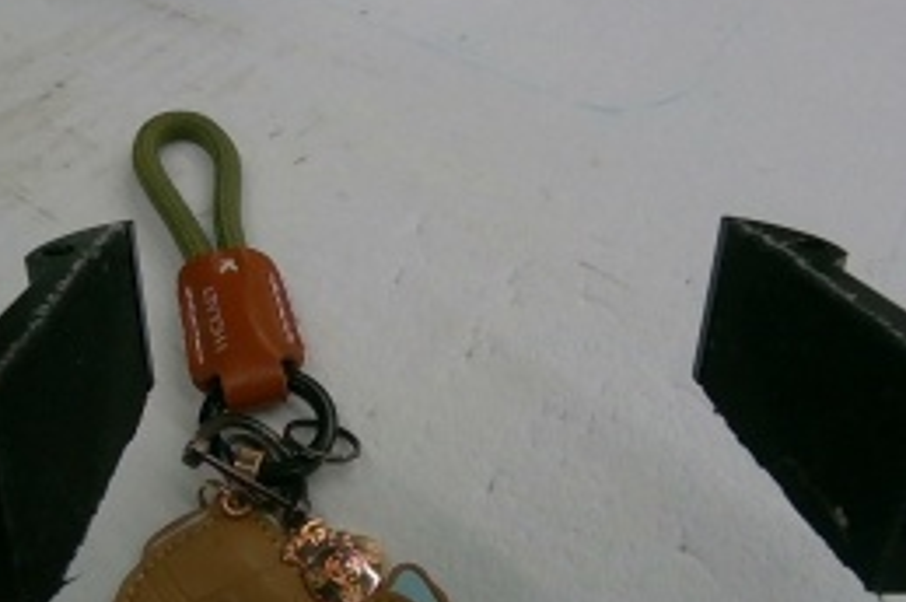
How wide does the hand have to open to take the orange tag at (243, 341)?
I'd put it at 2.2 cm.
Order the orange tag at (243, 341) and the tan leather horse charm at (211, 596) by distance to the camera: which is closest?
The tan leather horse charm is the nearer one.
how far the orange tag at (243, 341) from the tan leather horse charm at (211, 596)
It comes to 5.1 cm.
